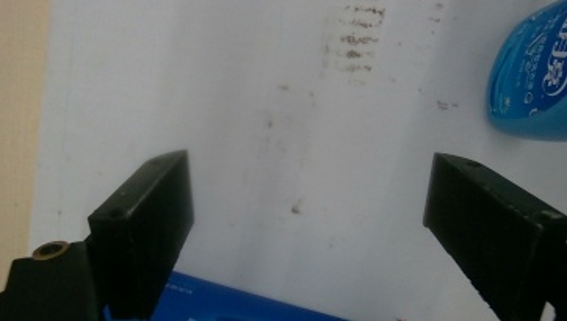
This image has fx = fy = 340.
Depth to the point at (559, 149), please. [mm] 263 mm
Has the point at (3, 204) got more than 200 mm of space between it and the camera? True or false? true
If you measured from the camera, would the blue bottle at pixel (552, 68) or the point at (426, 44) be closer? the blue bottle at pixel (552, 68)
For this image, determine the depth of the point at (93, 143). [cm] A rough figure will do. 30 cm
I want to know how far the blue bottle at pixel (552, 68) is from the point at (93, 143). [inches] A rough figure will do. 13 in
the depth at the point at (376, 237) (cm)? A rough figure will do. 28 cm
